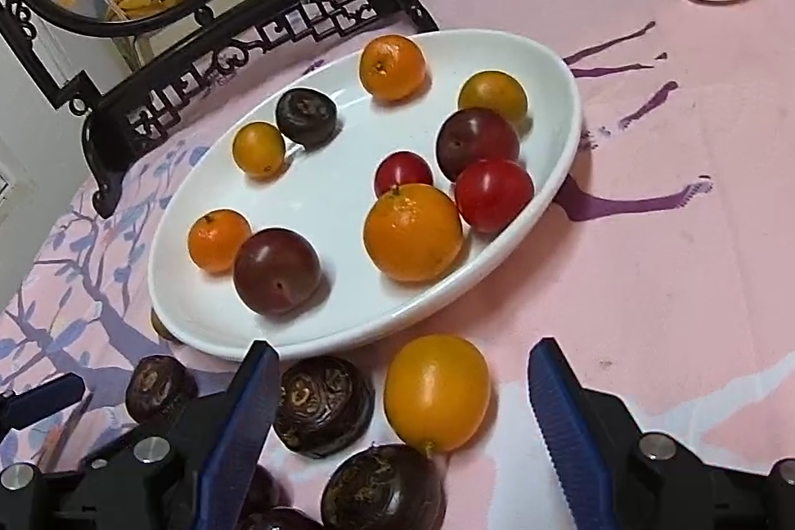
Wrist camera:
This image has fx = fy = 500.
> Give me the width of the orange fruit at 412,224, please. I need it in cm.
Approximately 4.0 cm.
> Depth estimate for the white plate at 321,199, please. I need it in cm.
Roughly 29.4 cm from the viewpoint.
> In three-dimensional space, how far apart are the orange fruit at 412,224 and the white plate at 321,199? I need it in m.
About 0.113 m, straight-line.
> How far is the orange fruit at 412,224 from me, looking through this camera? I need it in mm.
It's about 195 mm away.
